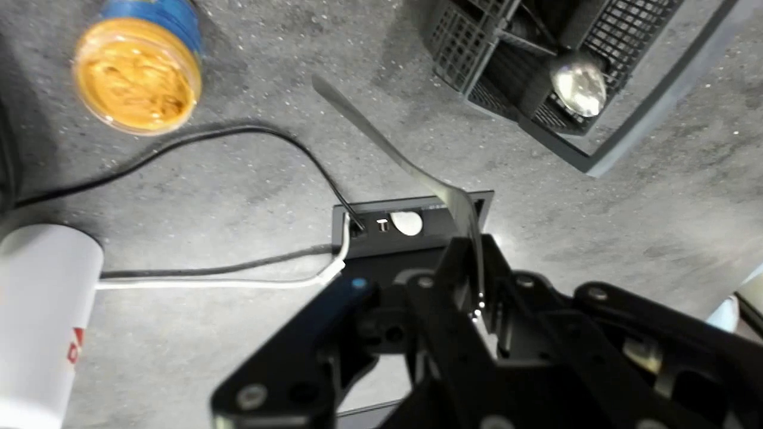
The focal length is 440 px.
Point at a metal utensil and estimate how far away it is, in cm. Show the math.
Position in the image: (579, 84)
Opposite edges: (565, 54), (595, 115)
Size in pixels = sqrt((595 - 565)**2 + (115 - 54)**2) = 68 px
Actual size ~ 5.6 cm
Distance = focal length * actual size / size in pixels = 440 * 5.6 / 68 = 36.2 cm
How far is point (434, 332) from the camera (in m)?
0.10
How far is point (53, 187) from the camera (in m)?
0.43
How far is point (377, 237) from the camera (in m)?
0.60
